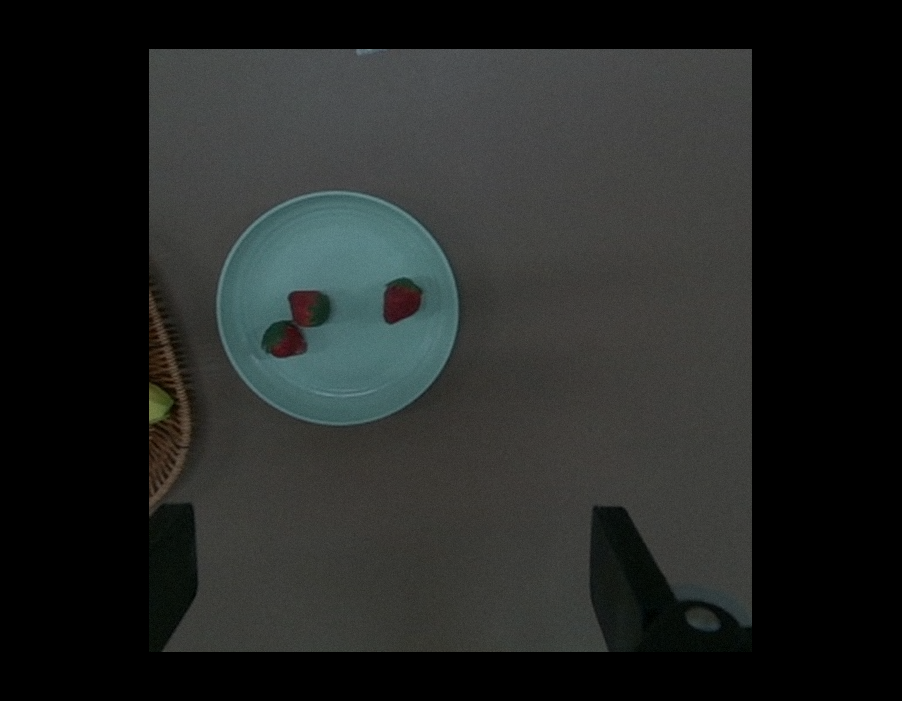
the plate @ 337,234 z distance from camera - 0.561 m.
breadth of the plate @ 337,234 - 0.199 m.
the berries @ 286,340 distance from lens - 0.549 m.
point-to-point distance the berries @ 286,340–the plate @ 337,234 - 0.097 m.
